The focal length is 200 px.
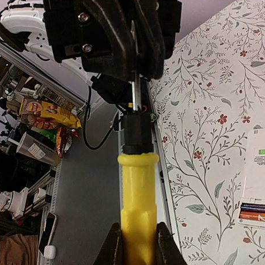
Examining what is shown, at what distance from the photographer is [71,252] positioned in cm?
43.8

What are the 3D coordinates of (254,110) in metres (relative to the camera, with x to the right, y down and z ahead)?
(0.201, -0.036, 0.280)

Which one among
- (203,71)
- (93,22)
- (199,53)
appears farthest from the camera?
(199,53)

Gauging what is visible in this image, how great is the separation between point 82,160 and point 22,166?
2.35 metres

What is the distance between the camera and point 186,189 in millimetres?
310

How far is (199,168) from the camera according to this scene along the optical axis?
31.2cm

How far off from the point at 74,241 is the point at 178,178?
1.092 feet

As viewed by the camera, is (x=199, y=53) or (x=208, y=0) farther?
(x=208, y=0)

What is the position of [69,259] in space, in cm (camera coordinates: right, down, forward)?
(-16.8, 33.6, 42.9)

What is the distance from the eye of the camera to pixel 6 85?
76.7 cm

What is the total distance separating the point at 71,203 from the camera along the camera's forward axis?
0.55 metres

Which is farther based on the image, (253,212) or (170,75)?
(170,75)

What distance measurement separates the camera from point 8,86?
782 mm

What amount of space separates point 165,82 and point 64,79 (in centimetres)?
41.0

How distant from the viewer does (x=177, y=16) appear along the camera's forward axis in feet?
0.43

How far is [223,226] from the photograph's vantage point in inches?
9.22

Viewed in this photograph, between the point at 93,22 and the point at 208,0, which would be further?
the point at 208,0

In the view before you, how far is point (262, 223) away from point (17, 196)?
99.0 cm

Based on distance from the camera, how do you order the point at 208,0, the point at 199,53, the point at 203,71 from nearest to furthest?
the point at 203,71 → the point at 199,53 → the point at 208,0

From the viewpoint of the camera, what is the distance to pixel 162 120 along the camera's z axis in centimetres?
43.8

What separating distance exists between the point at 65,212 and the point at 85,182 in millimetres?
126

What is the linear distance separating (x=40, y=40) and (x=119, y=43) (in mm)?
407

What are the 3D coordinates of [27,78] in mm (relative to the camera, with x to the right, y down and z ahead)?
(-473, -244, 781)
